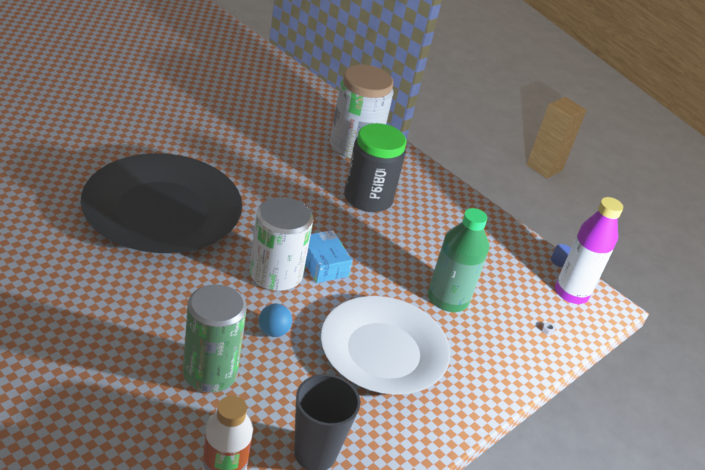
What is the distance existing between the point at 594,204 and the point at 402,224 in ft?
6.22

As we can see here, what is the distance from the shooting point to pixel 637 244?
2965mm

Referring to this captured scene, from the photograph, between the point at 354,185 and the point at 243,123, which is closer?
the point at 354,185

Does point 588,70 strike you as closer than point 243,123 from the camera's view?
No

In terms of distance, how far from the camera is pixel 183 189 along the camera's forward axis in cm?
133.2

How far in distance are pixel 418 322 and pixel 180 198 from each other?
402 mm

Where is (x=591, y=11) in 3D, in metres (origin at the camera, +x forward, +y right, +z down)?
(3.953, 1.059, -0.991)

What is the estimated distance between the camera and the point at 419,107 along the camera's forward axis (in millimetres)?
3389

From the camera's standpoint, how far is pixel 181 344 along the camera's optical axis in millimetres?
1109

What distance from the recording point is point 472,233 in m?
1.16

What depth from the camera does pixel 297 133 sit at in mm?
1502

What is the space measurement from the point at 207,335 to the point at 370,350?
0.24m

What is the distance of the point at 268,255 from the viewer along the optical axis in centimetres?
116.6

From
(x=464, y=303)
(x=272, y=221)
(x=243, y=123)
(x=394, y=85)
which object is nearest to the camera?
(x=272, y=221)

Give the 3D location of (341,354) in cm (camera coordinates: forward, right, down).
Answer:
(112.7, -1.3, 15.1)

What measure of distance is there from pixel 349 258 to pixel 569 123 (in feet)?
6.46

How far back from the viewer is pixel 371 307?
119.6 centimetres
